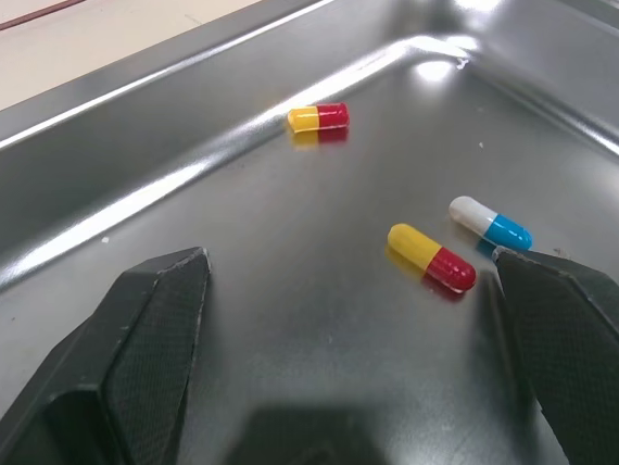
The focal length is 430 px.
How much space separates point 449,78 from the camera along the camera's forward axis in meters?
0.146

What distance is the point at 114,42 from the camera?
0.149m

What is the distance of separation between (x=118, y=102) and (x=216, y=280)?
2.04 inches

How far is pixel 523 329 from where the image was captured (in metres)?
0.086

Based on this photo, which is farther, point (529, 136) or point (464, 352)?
point (529, 136)

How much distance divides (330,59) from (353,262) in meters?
0.072

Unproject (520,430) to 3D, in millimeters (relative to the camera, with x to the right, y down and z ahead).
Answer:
(42, 40, 84)

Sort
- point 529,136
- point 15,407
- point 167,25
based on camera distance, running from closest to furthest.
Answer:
point 15,407 < point 529,136 < point 167,25

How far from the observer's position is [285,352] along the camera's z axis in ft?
0.305

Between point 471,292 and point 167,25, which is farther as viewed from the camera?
point 167,25

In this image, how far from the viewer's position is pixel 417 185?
0.119 meters

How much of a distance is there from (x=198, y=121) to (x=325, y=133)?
38mm

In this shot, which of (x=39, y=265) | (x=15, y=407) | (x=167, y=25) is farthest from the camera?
(x=167, y=25)

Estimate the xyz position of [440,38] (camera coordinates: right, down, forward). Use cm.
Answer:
(4.7, -7.0, 15.1)

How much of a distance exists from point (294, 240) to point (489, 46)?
10.1cm

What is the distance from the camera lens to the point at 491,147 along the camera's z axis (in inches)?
5.06

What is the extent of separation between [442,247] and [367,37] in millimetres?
82

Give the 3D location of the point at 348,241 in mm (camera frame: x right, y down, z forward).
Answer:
(10, 2, 109)

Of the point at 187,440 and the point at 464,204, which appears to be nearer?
the point at 187,440

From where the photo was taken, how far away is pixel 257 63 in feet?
0.409

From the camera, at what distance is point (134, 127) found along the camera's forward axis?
11.1 centimetres

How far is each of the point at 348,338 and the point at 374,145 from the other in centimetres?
6.1

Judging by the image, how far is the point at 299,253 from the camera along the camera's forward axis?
107mm
